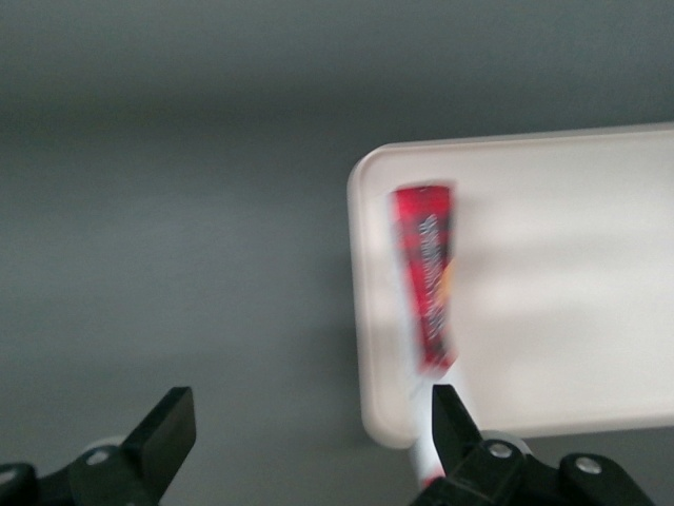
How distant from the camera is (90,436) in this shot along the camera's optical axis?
1.258ft

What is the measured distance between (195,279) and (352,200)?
160 mm

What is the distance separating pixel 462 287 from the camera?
375mm

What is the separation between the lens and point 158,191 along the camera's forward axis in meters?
0.365

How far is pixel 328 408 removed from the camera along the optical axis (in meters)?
0.386

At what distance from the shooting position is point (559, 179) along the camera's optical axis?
36.9 centimetres

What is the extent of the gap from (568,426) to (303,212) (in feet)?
1.060

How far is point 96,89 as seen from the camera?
356mm

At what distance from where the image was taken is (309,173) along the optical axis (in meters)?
0.367

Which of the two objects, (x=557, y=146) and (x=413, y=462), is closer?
(x=557, y=146)

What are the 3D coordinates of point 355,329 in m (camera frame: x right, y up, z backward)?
(0.014, -0.066, -0.379)

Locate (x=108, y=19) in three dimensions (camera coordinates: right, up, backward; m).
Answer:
(-0.200, 0.207, -0.352)

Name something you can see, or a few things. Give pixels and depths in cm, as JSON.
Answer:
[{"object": "red cookie box", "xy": [428, 276], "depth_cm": 27.3}]

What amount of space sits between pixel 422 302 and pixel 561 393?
0.213m

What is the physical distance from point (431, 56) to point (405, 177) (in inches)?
4.29

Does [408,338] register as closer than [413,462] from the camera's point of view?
Yes

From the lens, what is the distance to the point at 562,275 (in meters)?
0.376
